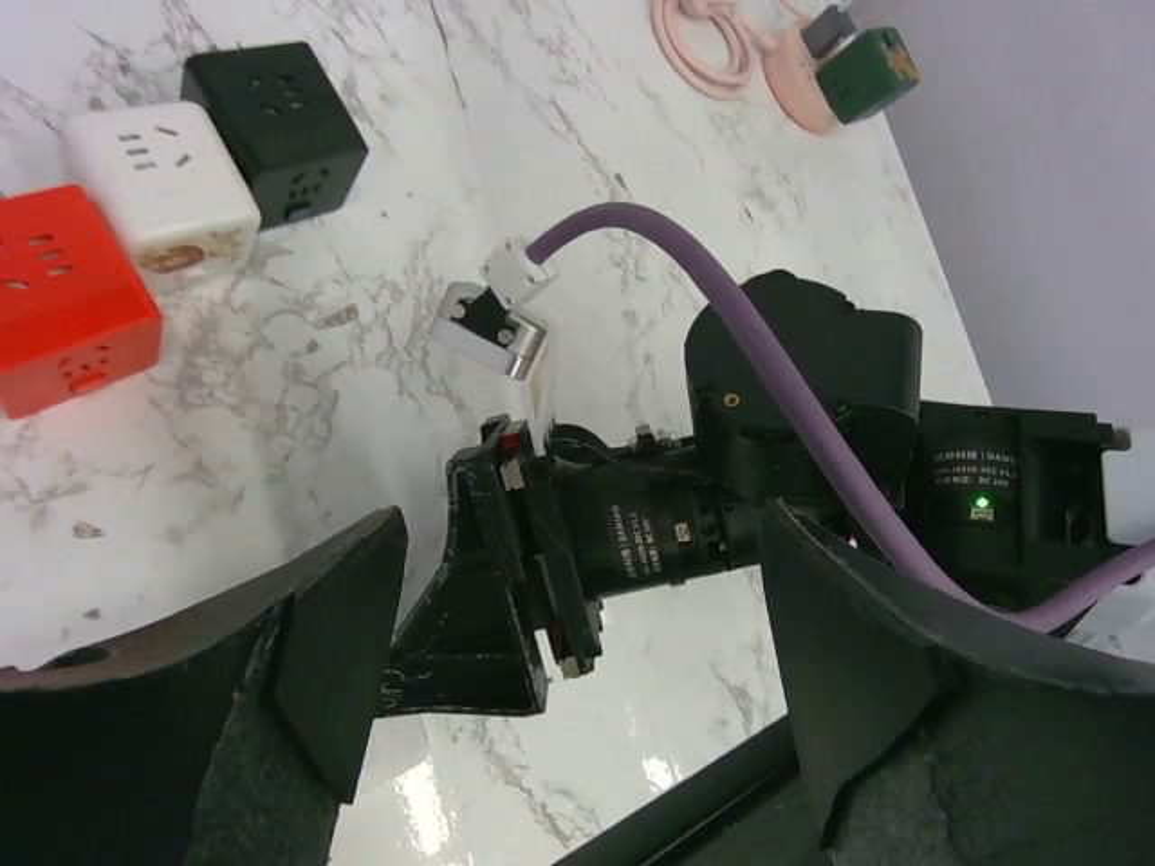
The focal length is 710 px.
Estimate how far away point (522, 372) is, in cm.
25.7
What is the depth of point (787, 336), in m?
0.20
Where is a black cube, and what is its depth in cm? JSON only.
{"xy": [295, 143], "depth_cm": 31.4}
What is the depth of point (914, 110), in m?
0.79
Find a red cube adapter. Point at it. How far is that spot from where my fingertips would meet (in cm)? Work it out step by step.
Where the fingertips would meet: at (580, 524), depth: about 14.9 cm
Red cube adapter: at (78, 311), depth: about 25.2 cm
Forward = object depth - fingertip depth = 25.2 - 14.9 = 10.3 cm
Right of the fingertips: about -18.2 cm
Down from the fingertips: about -6.3 cm
Distance = sqrt(forward^2 + right^2 + down^2) = sqrt(10.3^2 + (-18.2)^2 + (-6.3)^2) = 21.8 cm
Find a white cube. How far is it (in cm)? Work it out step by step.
Position in the image: (154, 163)
Edge pixels: (108, 219), (226, 154)
Apparent size = sqrt((226 - 108)^2 + (219 - 154)^2) = 135 px
Physical size: about 5.5 cm
Depth = focal length * physical size / apparent size = 710 * 5.5 / 135 = 28.9 cm
